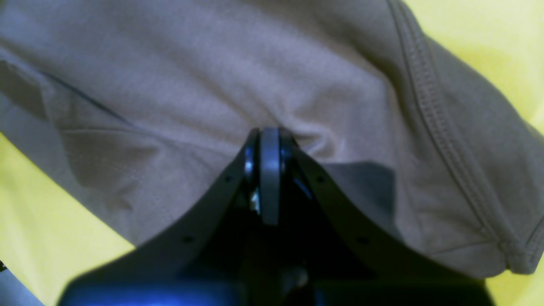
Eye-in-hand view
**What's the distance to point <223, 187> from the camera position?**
Point <223, 187> sits about 0.079m away.

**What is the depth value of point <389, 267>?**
I'd estimate 0.050m.

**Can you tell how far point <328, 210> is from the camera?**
Approximately 0.068m.

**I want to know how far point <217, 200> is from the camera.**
Maybe 0.073m.

